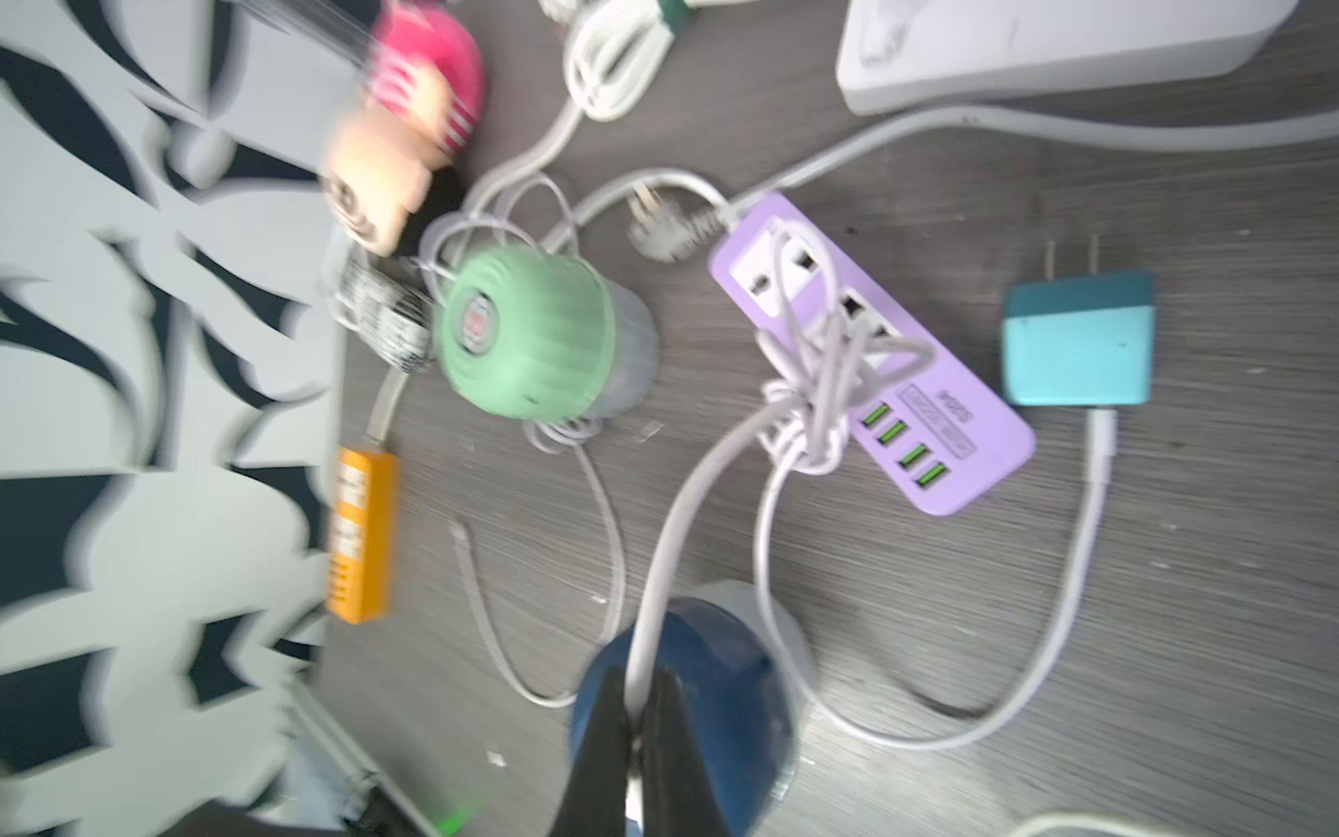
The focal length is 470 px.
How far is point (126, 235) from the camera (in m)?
0.44
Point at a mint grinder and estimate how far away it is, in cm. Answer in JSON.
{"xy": [536, 333], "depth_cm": 21.8}
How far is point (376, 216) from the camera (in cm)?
35.3
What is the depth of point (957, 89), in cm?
20.1
